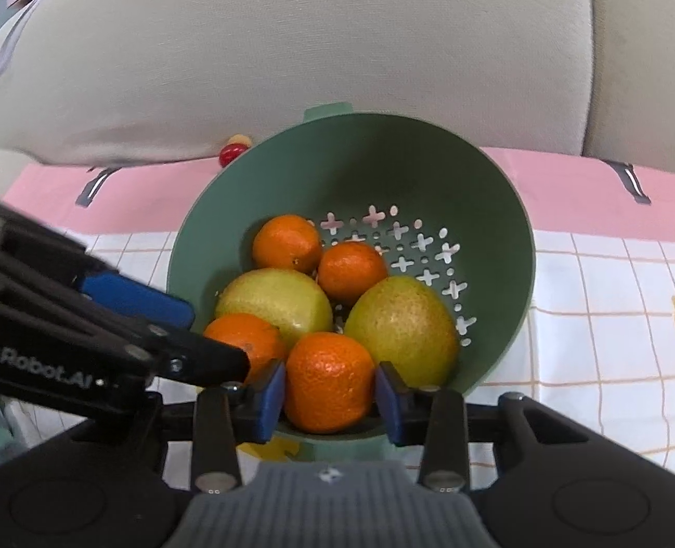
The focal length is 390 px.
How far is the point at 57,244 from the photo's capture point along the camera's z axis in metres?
0.136

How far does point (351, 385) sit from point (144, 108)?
414 mm

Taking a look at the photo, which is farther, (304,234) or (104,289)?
(304,234)

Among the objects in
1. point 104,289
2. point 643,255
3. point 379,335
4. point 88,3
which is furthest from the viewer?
point 88,3

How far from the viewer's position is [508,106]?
12.63 inches

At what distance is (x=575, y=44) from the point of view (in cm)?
26.6

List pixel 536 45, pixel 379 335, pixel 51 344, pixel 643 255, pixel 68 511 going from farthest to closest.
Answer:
pixel 536 45 > pixel 643 255 > pixel 379 335 > pixel 51 344 > pixel 68 511

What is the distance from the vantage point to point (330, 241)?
29.6cm

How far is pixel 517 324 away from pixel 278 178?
186 mm

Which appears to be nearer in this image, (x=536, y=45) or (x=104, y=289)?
(x=104, y=289)

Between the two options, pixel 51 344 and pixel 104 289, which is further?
pixel 104 289

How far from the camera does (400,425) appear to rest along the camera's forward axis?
9.5 cm

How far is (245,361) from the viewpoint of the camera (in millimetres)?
136

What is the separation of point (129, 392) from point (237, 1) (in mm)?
375

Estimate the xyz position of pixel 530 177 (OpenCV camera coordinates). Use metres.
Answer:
(0.168, -0.085, 0.304)

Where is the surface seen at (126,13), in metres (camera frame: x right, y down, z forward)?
(-0.242, -0.301, 0.325)

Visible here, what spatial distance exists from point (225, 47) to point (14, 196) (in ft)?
1.311

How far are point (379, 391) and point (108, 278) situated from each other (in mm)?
122

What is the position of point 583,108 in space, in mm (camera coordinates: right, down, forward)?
(240, -162, 301)

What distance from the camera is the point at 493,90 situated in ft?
1.031

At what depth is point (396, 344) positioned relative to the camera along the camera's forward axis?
185mm

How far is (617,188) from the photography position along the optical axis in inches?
11.01

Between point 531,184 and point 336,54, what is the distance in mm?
211
